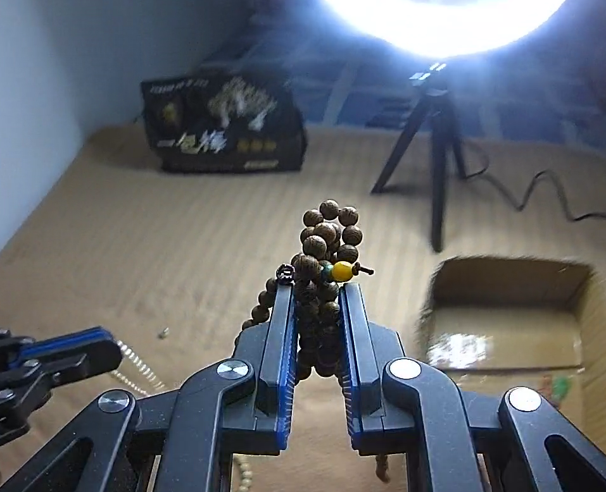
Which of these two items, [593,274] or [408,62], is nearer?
[593,274]

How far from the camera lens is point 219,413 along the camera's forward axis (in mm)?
71

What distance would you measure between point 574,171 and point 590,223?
106 mm

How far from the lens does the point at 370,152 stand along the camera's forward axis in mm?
553

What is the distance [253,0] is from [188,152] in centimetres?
74.0

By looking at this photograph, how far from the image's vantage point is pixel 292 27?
1.02 metres

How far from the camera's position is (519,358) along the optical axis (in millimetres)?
312

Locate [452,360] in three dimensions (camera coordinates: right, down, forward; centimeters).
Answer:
(13.4, 10.8, 32.7)

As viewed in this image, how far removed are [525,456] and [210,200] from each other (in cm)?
52.3

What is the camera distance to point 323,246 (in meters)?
0.11

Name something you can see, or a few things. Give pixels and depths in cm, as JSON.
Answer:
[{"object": "brown wooden beads", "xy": [328, 241], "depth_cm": 11.3}]

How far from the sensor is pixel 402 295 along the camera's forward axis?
393 mm

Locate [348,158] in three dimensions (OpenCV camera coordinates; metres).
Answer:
(0.066, -0.126, 0.552)

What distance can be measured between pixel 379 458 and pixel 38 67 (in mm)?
763

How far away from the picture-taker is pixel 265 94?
0.48 m

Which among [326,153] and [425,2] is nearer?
[425,2]

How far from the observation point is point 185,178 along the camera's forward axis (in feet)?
1.90

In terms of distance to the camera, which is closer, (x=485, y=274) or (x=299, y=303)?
(x=299, y=303)
